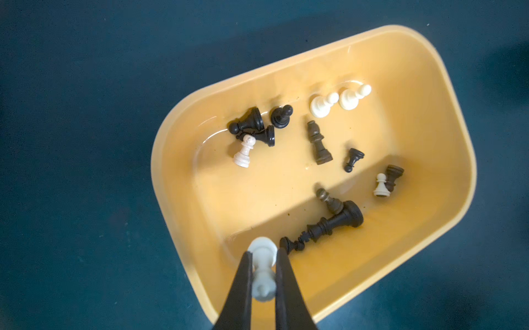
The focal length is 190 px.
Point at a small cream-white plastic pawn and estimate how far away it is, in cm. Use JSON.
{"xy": [263, 274], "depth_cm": 8.1}
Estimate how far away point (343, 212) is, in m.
0.18
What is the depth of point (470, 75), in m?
0.25
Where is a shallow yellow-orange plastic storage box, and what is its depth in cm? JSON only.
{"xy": [429, 128], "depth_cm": 17.2}
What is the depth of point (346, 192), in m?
0.20
